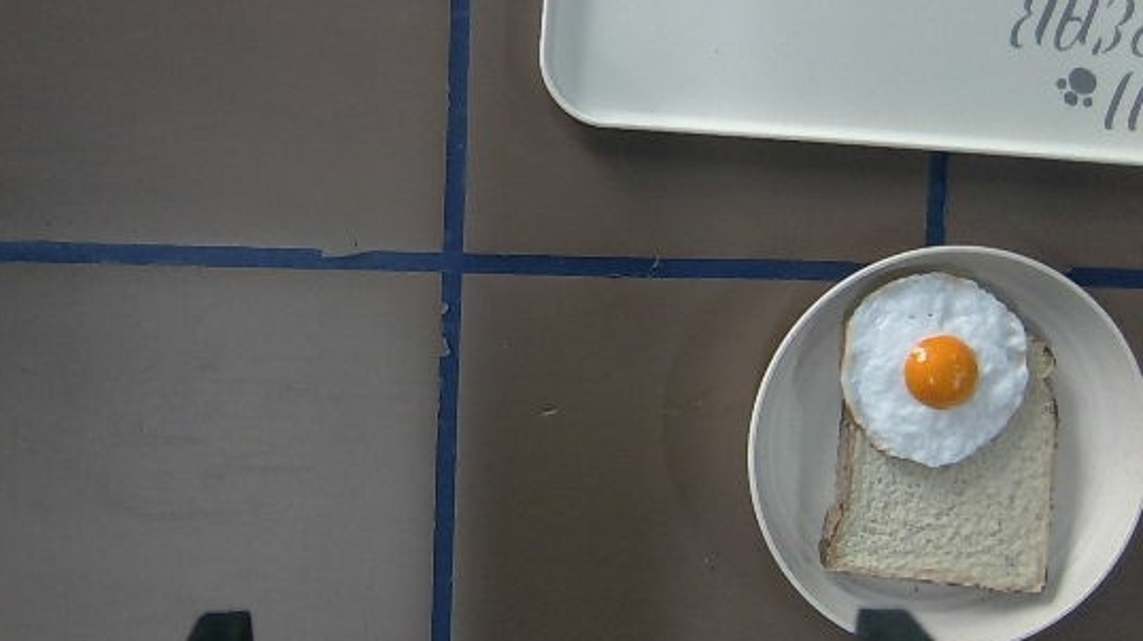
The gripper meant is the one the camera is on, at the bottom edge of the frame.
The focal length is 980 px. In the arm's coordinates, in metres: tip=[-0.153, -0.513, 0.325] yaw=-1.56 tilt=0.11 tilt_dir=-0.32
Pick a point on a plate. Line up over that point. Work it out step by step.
Plate: at (1097, 385)
Going straight down, the gripper lands at: (477, 391)
Error right in the image: about 0.299 m
Error up in the image: about 0.000 m
Image right, in the arm's axes = (cos(yaw), sin(yaw)) = (cos(-1.56), sin(-1.56)) = (0.011, -1.000)
Image up, in the arm's axes = (-sin(yaw), cos(yaw)) = (1.000, 0.011)
Move = error right * image right + error up * image up = 0.299 * (0.011, -1.000) + 0.000 * (1.000, 0.011) = (0.003, -0.299) m
Target = tip + move = (-0.153, -0.513) + (0.003, -0.299) = (-0.150, -0.812) m
Distance to move = sqrt(0.003^2 + (-0.299)^2) = 0.299 m
Lined up before moving (within 0.02 m)? 0.299 >= 0.02, so no
